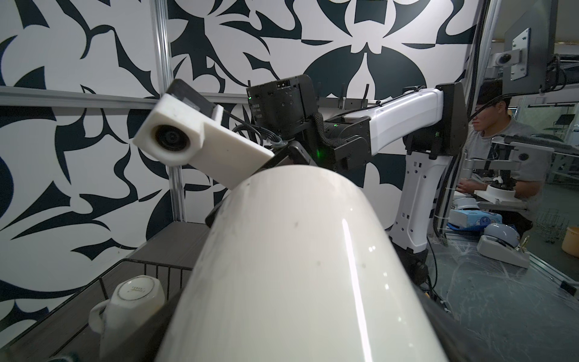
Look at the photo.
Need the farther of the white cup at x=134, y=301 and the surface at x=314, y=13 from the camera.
The surface at x=314, y=13

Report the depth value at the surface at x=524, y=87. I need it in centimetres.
55.2 cm

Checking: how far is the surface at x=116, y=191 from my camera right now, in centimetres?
58.5 cm

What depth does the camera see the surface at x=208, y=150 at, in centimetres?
14.2 cm

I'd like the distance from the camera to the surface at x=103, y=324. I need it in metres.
0.295 m

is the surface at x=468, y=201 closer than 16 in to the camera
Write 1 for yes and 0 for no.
0

